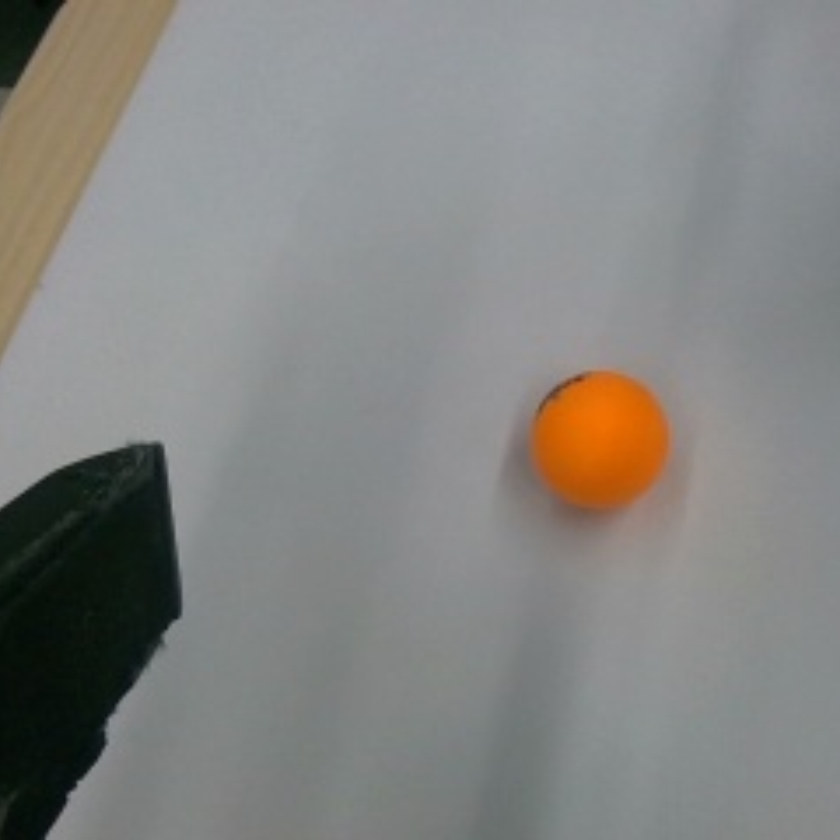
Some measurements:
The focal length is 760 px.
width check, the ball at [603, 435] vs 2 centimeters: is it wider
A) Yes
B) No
A
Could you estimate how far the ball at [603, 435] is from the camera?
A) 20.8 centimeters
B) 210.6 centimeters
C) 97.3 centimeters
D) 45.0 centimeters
A
